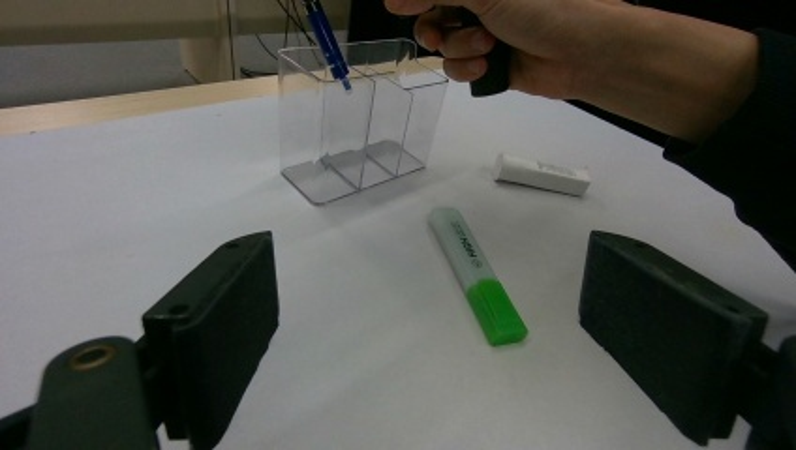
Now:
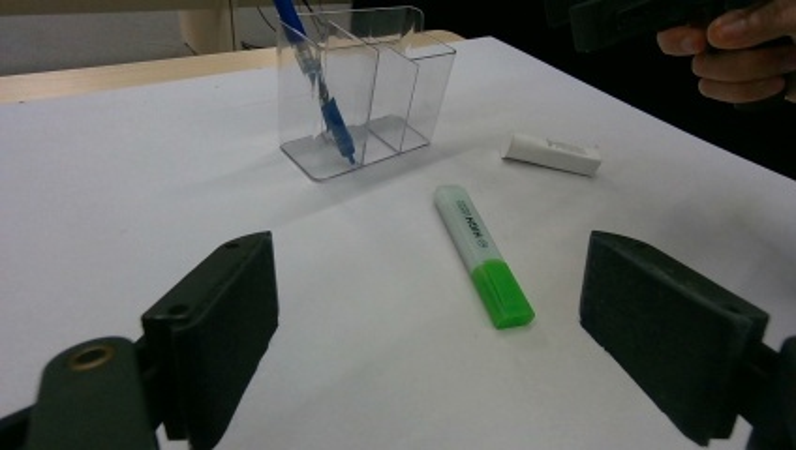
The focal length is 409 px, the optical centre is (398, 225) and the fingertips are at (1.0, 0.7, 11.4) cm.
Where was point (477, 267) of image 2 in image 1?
[472, 286]
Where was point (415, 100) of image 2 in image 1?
[410, 126]
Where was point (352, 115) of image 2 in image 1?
[350, 140]
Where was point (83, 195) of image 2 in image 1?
[90, 221]
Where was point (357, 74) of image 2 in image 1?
[355, 102]
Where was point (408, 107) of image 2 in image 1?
[403, 133]
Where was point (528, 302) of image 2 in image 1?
[521, 319]
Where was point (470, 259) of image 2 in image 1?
[465, 278]
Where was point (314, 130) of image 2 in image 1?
[314, 155]
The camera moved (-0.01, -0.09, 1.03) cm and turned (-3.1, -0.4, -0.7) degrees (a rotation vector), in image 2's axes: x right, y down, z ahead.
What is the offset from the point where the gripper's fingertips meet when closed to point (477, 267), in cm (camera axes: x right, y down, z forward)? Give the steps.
Match in image 1: (472, 286)
Lens distortion: small
Corrected for the turn = (472, 286) rotated by (3.1, 0.4, 0.7) degrees = (474, 265)
Disparity in x = 474 − 477 = -3 px, too small to triangulate
Depth by eye ≈ 25.9 cm
Right of the camera = (x − centre x) × depth ÷ focal length = (477 − 398) × 25.9 ÷ 409 = 5.0 cm
Down from the camera = (y − centre y) × depth ÷ focal length = (267 − 225) × 25.9 ÷ 409 = 2.7 cm
From the fingertips = (right, down, depth) − fingertips = (5.0, 2.7, 25.9) − (1.0, 0.7, 11.4) = (4.0, 2.0, 14.5) cm
Between the fingers? no
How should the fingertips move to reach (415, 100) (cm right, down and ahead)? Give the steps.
Match in image 1: (410, 126)
Lens distortion: small
Corrected for the turn = (410, 126) rotated by (3.1, 0.4, 0.7) degrees = (414, 102)
Disparity in y = 102 − 100 = 2 px, too small to triangulate
Depth by eye ≈ 32.2 cm
Right of the camera = (x − centre x) × depth ÷ focal length = (415 − 398) × 32.2 ÷ 409 = 1.3 cm
Down from the camera = (y − centre y) × depth ÷ focal length = (100 − 225) × 32.2 ÷ 409 = -9.8 cm
From the fingertips = (right, down, depth) − fingertips = (1.3, -9.8, 32.2) − (1.0, 0.7, 11.4) = (0.3, -10.5, 20.8) cm
Between the fingers? no
